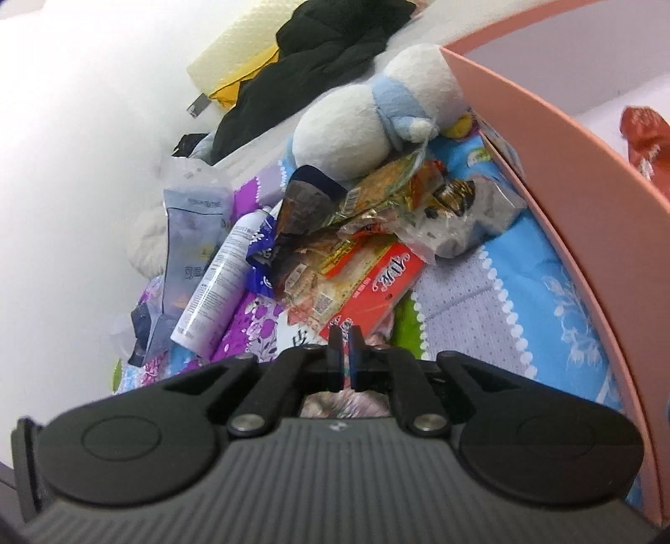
Need the farther of the spot at pixel (413, 200) and the spot at pixel (267, 125) from the camera.
=> The spot at pixel (267, 125).
How far apart, point to point, are the spot at pixel (224, 68) and the spot at pixel (267, 125)? [cm] No need to be exact.
=> Around 126 cm.
Taking 90 cm as the threshold, is the spot at pixel (419, 42) beyond it from the camera? Answer yes or no.
=> No.
